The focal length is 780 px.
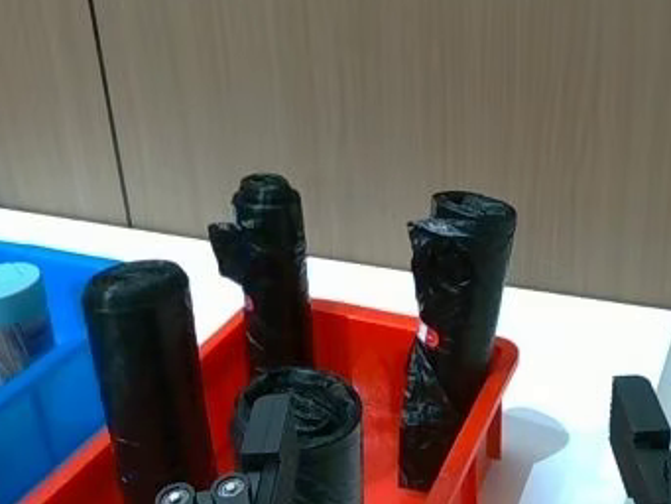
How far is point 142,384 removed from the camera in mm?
359

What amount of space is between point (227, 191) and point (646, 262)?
0.371m

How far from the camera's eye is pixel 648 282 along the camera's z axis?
59.3 cm

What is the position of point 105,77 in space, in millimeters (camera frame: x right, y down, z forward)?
(-207, -159, 720)

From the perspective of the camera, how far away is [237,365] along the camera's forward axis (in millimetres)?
494

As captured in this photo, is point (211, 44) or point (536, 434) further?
point (211, 44)

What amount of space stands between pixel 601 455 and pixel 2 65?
0.635 metres

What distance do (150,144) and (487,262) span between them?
0.431m

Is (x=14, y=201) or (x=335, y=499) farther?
(x=14, y=201)

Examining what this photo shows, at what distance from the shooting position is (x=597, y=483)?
446mm

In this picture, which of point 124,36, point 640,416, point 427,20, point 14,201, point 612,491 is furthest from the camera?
point 14,201

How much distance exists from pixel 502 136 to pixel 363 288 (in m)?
0.175

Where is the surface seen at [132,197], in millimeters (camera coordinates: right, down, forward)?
(-191, -54, 769)

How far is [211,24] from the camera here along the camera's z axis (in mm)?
651

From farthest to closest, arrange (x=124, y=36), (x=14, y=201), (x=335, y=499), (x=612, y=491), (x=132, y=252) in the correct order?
(x=14, y=201) > (x=132, y=252) > (x=124, y=36) > (x=612, y=491) > (x=335, y=499)

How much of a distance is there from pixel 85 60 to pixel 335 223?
0.895 ft

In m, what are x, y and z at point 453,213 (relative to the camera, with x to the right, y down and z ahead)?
(0.062, -0.020, 0.401)

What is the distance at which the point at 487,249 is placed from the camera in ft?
1.286

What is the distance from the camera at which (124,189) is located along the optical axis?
0.771 metres

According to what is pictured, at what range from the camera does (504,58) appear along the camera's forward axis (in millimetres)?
560

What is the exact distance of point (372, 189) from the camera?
659mm

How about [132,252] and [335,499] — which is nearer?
[335,499]

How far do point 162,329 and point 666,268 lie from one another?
403mm
